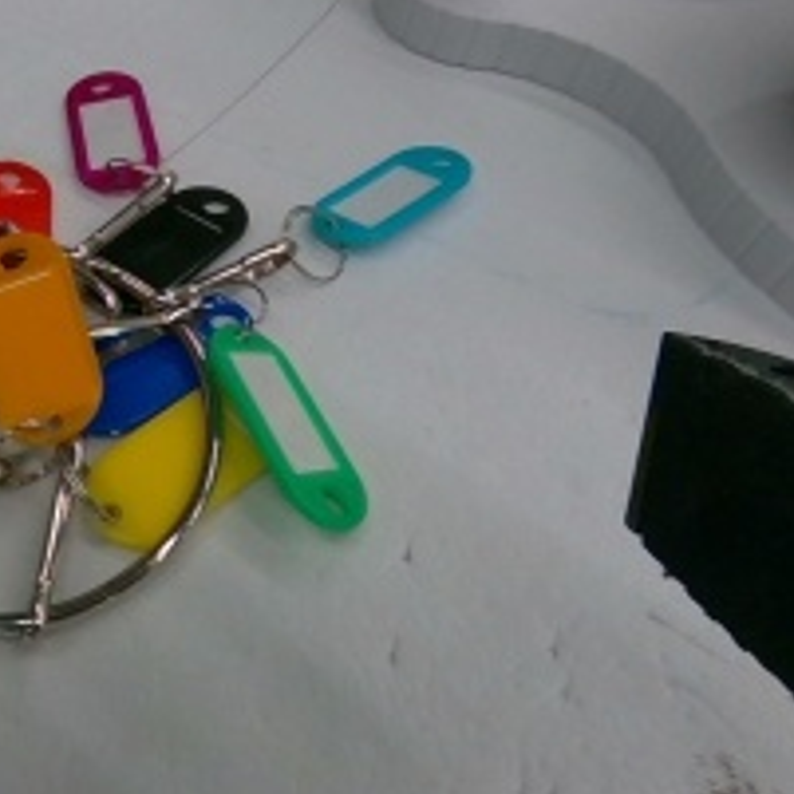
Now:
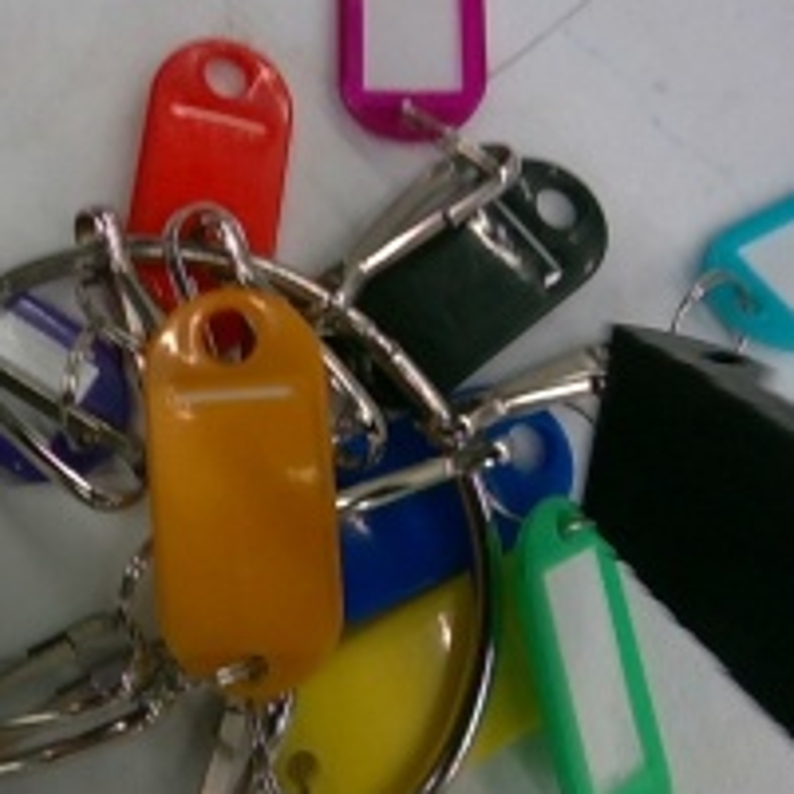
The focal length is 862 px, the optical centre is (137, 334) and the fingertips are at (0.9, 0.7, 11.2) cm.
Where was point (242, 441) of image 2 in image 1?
[25, 303]
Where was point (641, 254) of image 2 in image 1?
[273, 222]
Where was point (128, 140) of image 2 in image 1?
out of view
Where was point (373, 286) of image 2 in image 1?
[107, 248]
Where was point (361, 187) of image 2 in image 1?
[97, 217]
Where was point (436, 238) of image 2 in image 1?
[140, 221]
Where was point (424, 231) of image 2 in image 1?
[131, 216]
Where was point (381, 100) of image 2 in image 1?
[101, 172]
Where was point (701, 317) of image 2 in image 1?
[314, 244]
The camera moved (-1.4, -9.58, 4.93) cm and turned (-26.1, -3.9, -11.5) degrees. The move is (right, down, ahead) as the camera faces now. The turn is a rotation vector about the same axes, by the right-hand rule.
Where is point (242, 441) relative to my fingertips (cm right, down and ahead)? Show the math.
In image 1: (25, 303)
Lens distortion: small
Without the rotation = (25, 303) rotated by (26.1, 3.9, 11.5) degrees = (127, -143)
Disparity in y = -143 - 441 = -584 px
Pixels from centre = -143 - 334 = -477 px
Depth = (focal length × move down - pixels from centre × move ahead) / disparity = (862 × (-9.58) - (-477) × 4.93) / (-584) = (-8257.96 - (-2351.61)) / (-584) = -5906.35 / (-584) = 10.1 cm
Right of the camera = (x - centre x) × depth / focal length = (242 - 137) × 10.1 / 862 = 1.2 cm
Down from the camera = (y - centre y) × depth / focal length = (441 - 334) × 10.1 / 862 = 1.3 cm
From the fingertips = (right, down, depth) - fingertips = (1.2, 1.3, 10.1) - (0.9, 0.7, 11.2) = (0.3, 0.6, -1.1) cm
Would closing now pinch that exact spot? yes
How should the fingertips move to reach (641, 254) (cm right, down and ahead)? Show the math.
In image 1: (273, 222)
Lens distortion: small
Without the rotation = (273, 222) rotated by (26.1, 3.9, 11.5) degrees = (434, -194)
Disparity in y = -194 - 254 = -448 px
Pixels from centre = -194 - 334 = -528 px
Depth = (focal length × move down - pixels from centre × move ahead) / disparity = (862 × (-9.58) - (-528) × 4.93) / (-448) = (-8257.96 - (-2603.04)) / (-448) = -5654.92 / (-448) = 12.6 cm
Right of the camera = (x - centre x) × depth / focal length = (641 - 137) × 12.6 / 862 = 7.4 cm
Down from the camera = (y - centre y) × depth / focal length = (254 - 334) × 12.6 / 862 = -1.2 cm
From the fingertips = (right, down, depth) - fingertips = (7.4, -1.2, 12.6) - (0.9, 0.7, 11.2) = (6.5, -1.9, 1.4) cm
Would closing now pinch that exact spot? no
